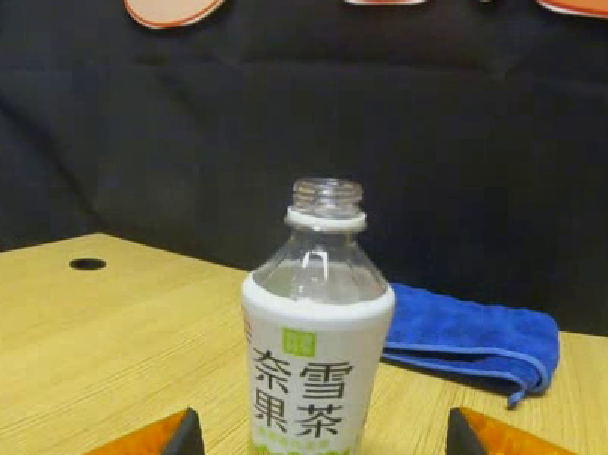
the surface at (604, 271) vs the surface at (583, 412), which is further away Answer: the surface at (604, 271)
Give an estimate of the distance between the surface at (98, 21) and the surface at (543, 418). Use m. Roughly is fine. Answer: about 0.82 meters
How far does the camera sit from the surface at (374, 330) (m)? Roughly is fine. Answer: about 0.16 meters
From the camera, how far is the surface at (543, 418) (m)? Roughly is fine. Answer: about 0.31 meters
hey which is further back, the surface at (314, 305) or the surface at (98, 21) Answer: the surface at (98, 21)
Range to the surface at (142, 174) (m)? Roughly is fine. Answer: about 0.71 meters
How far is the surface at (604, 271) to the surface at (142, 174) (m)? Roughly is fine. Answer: about 0.65 meters
